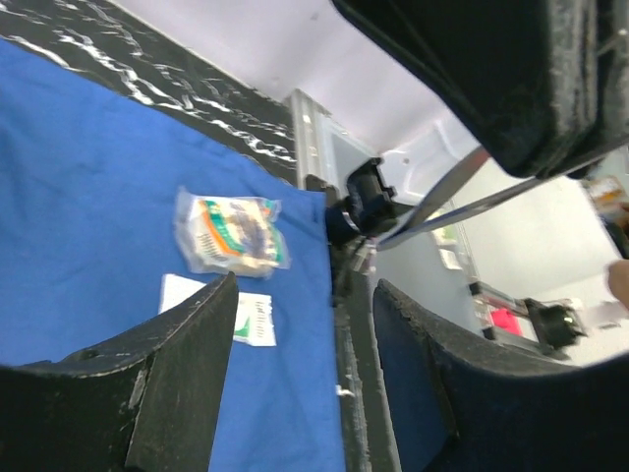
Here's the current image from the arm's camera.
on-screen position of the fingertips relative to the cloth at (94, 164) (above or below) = below
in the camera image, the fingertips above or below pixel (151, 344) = above
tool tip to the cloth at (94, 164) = 31.2 centimeters
